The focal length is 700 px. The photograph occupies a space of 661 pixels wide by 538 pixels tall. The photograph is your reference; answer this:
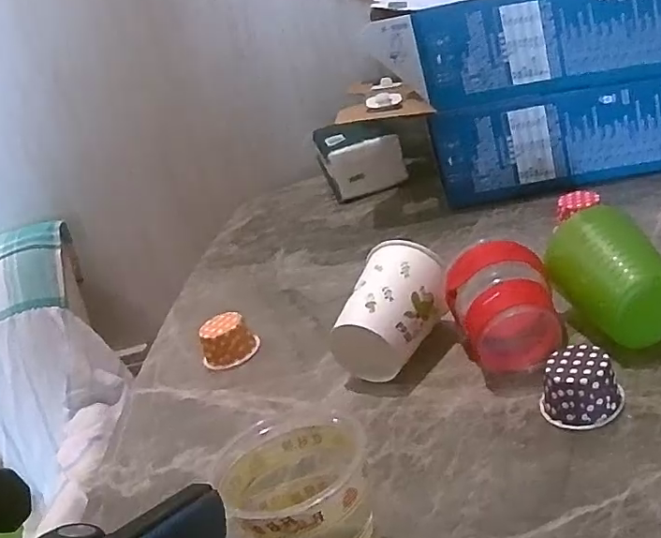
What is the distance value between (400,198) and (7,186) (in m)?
0.628

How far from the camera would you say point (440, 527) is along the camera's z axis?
0.332m

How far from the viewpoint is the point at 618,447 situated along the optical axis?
33.8 cm

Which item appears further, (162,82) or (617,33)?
(162,82)

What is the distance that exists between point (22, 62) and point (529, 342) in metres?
0.846

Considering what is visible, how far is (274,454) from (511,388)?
0.541ft

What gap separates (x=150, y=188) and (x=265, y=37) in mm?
272

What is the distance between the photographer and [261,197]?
93.8 cm

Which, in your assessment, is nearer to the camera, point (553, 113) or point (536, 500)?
point (536, 500)

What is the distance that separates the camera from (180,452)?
18.19 inches

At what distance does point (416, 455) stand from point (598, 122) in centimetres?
40.9

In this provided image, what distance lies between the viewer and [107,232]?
1019mm

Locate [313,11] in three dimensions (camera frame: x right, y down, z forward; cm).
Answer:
(-3.1, -33.3, 86.6)

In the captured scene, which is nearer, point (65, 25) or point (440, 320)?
point (440, 320)

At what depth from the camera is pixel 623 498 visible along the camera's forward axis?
30.7cm

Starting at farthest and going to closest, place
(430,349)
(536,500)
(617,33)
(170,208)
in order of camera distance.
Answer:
(170,208) > (617,33) > (430,349) > (536,500)

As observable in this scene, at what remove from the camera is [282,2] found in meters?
0.864

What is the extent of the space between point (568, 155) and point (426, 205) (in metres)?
0.159

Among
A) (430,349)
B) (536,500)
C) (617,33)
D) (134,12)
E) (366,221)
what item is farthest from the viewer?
(134,12)

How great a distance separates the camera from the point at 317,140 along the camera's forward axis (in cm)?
87.5

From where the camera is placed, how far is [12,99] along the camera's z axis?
94.4cm

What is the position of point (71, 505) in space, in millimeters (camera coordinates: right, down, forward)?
(-327, 279, 783)

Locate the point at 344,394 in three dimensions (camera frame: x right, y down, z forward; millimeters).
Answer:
(8, 83, 464)
